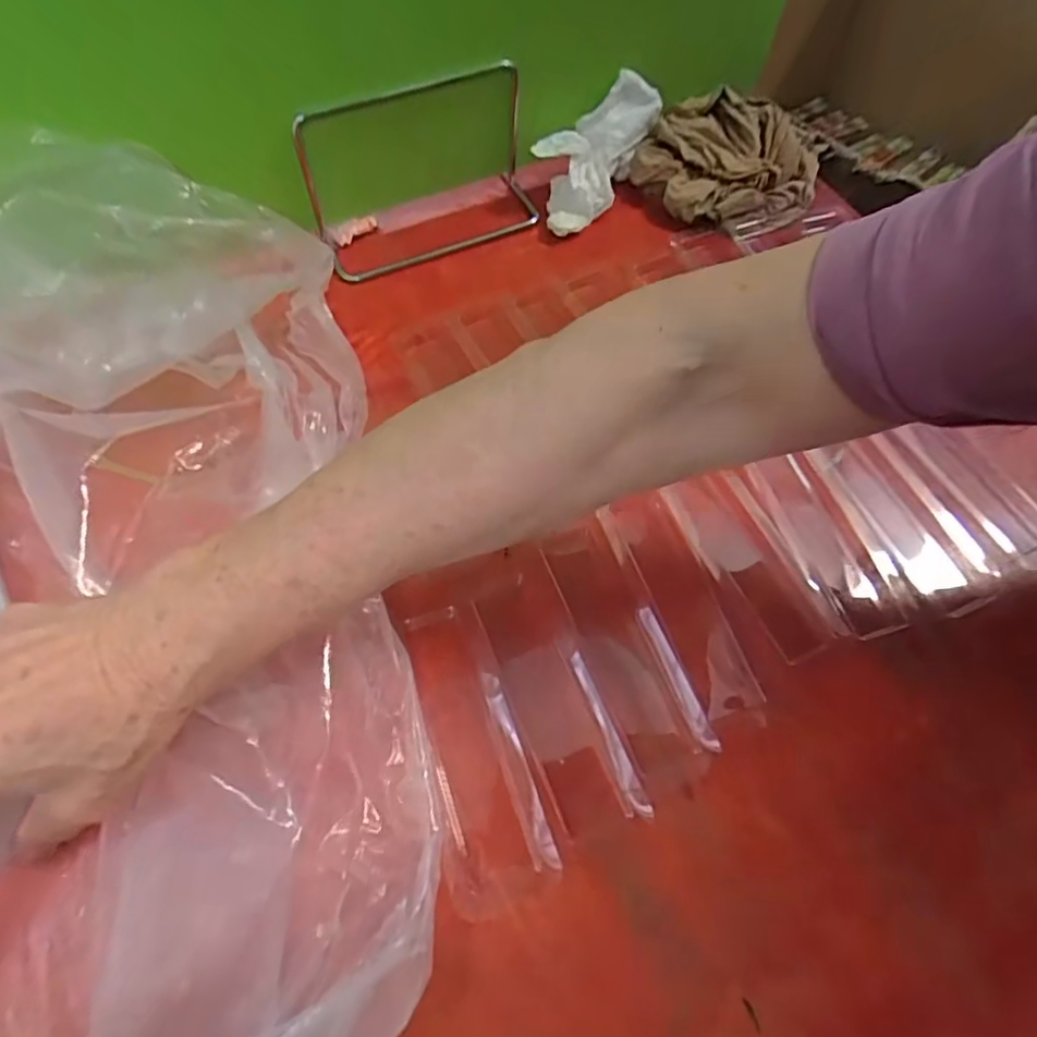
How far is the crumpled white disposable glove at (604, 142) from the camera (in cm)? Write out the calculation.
Edges: (547, 203), (662, 104)
Physical span ~ 10.7 cm
Span in pixels = sqrt((662 - 547)**2 + (203 - 104)**2) = 152 px
Focal length ~ 650 px
Depth = focal length * physical span / span in pixels = 650 * 10.7 / 152 = 45.8 cm
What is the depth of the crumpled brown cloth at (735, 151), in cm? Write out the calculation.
Edges: (629, 164), (819, 164)
Physical span ~ 13.6 cm
Span in pixels = 819 - 629 = 190 px
Depth = focal length * physical span / span in pixels = 650 * 13.6 / 190 = 46.5 cm
